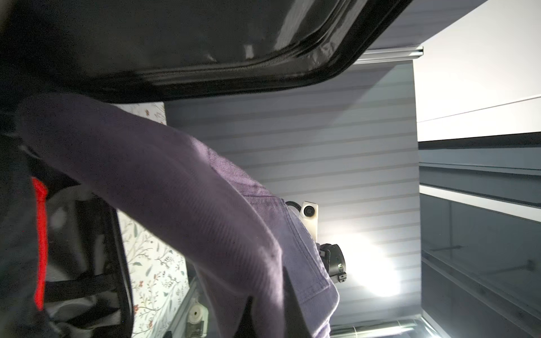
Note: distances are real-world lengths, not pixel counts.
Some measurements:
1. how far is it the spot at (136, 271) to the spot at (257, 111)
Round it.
57 centimetres.
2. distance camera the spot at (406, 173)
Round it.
75 centimetres.
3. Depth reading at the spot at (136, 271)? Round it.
43 centimetres.
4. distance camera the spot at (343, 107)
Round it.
72 centimetres.
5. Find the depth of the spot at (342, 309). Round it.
78 centimetres.
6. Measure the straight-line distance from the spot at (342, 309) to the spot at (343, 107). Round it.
76 centimetres.
